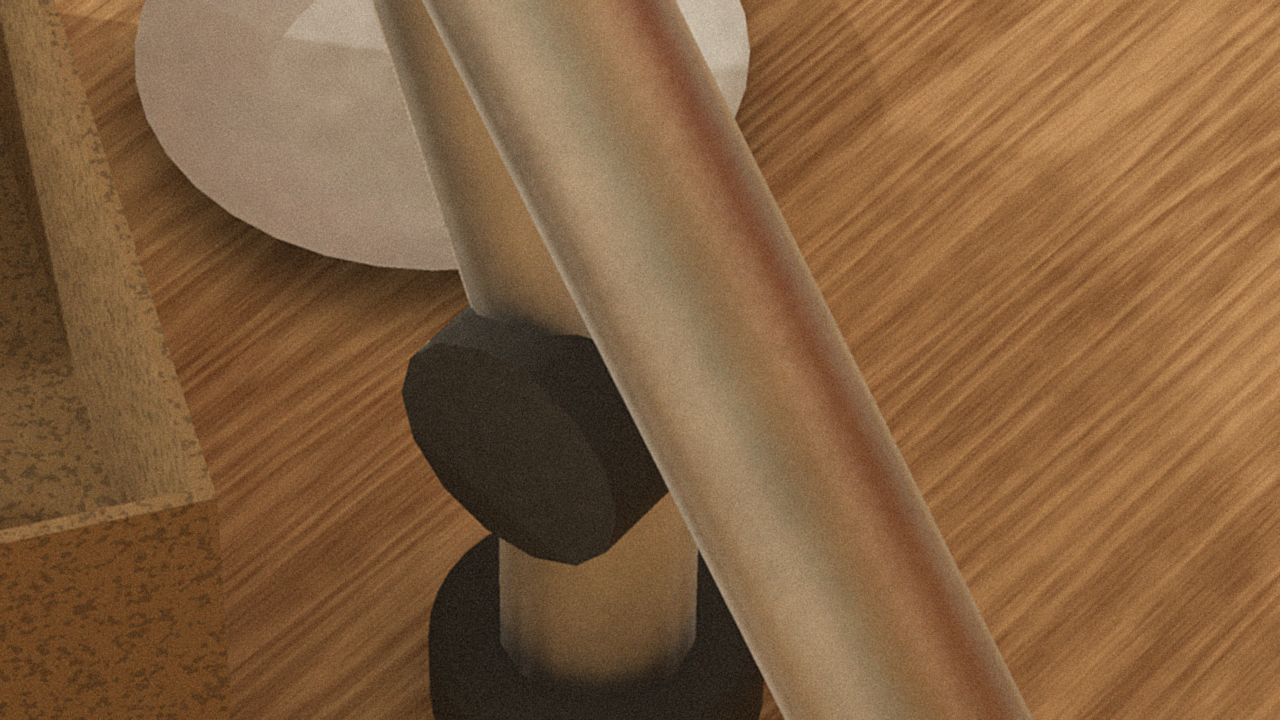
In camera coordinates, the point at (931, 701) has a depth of 1.53 m.
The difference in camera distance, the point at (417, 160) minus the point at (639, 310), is 0.41 m.
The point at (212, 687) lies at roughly 1.66 m from the camera.
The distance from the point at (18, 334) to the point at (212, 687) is 0.25 m.
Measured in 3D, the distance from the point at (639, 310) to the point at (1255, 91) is 0.50 m.
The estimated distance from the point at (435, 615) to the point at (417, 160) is 0.23 m.
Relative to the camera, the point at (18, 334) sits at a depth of 1.87 m.
